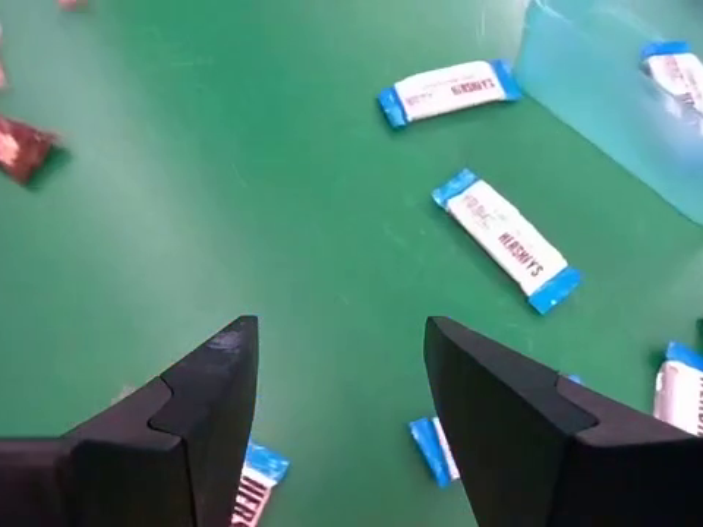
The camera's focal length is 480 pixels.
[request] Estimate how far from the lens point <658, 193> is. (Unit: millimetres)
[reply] The camera is 317 millimetres from point <658, 193>.
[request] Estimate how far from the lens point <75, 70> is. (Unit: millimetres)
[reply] The camera is 344 millimetres from point <75, 70>.
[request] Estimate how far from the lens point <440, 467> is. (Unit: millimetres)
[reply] The camera is 243 millimetres from point <440, 467>.
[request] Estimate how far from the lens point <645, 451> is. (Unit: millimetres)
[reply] The camera is 52 millimetres from point <645, 451>.
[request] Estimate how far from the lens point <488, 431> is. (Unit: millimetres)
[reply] The camera is 81 millimetres from point <488, 431>.
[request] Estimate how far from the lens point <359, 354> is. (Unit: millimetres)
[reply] The camera is 271 millimetres from point <359, 354>.
